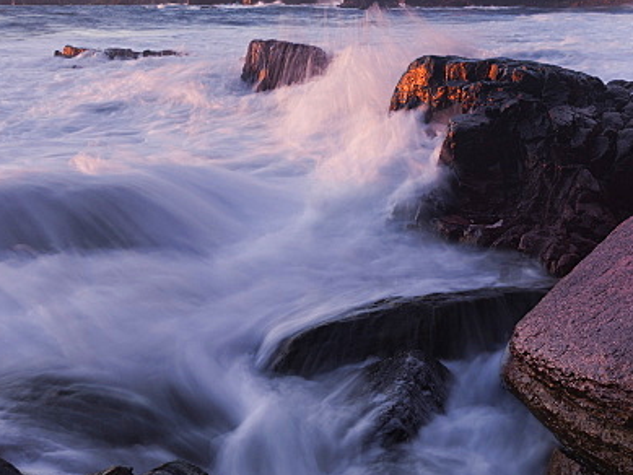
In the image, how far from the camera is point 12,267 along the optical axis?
5.67m

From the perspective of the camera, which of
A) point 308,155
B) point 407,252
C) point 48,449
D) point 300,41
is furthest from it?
point 300,41

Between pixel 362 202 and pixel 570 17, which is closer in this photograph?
pixel 362 202

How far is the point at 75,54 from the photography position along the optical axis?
58.9 feet

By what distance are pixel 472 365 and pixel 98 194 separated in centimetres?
352

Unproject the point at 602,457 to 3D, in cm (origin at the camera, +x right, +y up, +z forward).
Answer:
(93, -72, 256)

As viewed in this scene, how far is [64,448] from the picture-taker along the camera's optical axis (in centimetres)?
366

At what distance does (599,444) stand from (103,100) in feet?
36.7

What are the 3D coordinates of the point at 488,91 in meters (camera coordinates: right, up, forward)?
(1.34, 1.13, 6.15)

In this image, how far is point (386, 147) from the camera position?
22.7 ft

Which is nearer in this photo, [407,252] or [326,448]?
[326,448]

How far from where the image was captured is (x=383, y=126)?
7.34 metres

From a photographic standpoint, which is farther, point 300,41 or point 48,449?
point 300,41

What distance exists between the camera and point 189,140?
9.53 metres

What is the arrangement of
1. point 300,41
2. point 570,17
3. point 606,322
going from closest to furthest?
1. point 606,322
2. point 300,41
3. point 570,17

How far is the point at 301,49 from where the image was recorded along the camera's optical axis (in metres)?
11.0

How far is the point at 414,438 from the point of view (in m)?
3.62

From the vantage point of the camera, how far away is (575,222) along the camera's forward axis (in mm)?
4879

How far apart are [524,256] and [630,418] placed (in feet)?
8.57

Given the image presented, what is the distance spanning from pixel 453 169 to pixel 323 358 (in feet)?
7.28

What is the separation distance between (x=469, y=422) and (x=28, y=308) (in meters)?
2.73

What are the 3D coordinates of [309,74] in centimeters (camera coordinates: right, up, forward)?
(-4, 211, 1063)

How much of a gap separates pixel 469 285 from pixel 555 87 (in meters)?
2.24
